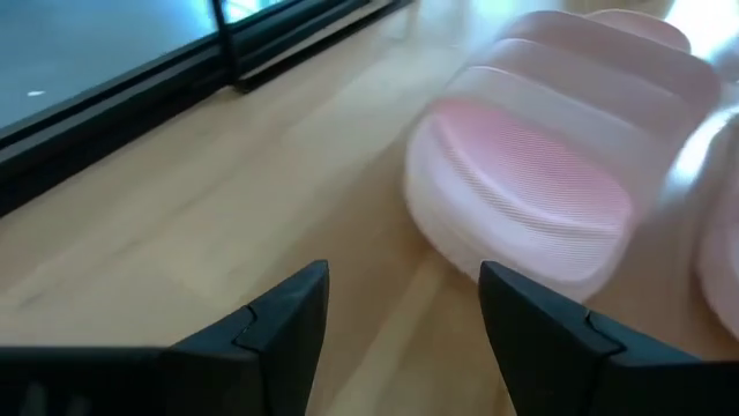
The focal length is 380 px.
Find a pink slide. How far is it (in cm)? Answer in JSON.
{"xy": [550, 136], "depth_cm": 13.8}
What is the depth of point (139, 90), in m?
0.169
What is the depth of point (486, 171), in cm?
15.1
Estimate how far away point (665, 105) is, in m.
0.138
